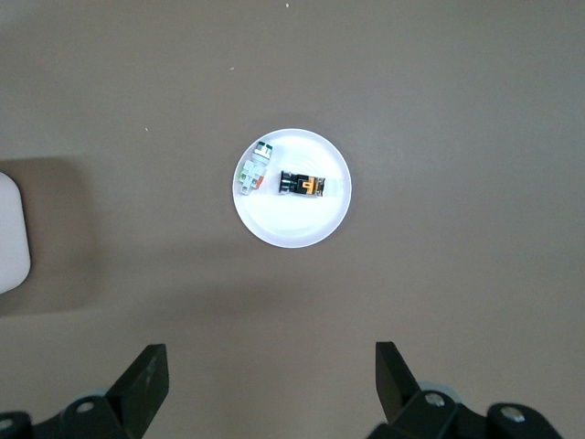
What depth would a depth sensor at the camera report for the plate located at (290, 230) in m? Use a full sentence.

Seen from the camera, the plate located at (290, 230) lies at a depth of 0.570 m.

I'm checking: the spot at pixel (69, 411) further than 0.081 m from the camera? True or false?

True.

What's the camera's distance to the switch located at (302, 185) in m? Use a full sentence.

The distance between the lens and the switch located at (302, 185) is 0.528 m.

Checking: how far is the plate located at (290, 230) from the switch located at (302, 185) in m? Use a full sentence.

distance from the plate located at (290, 230) to the switch located at (302, 185) is roughly 0.082 m

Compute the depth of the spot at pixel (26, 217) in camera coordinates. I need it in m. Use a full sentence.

Along the camera's viewing axis, the spot at pixel (26, 217) is 0.580 m out.

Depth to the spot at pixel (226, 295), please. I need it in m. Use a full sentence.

Looking through the camera, the spot at pixel (226, 295) is about 0.583 m away.

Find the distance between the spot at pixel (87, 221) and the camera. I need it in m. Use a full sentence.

The distance from the camera to the spot at pixel (87, 221) is 0.579 m.

